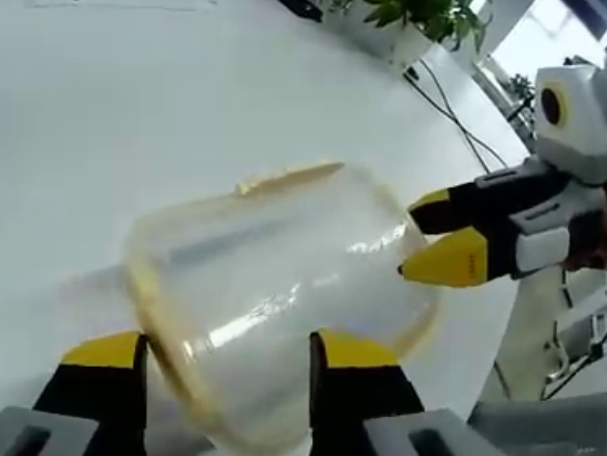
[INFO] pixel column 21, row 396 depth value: 0.107 m
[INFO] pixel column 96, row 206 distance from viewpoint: 0.177 m
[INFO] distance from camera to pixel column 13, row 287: 0.127 m
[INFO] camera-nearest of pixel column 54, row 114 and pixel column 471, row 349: pixel column 54, row 114
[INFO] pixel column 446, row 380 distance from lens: 0.282 m
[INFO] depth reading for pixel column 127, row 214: 0.188 m
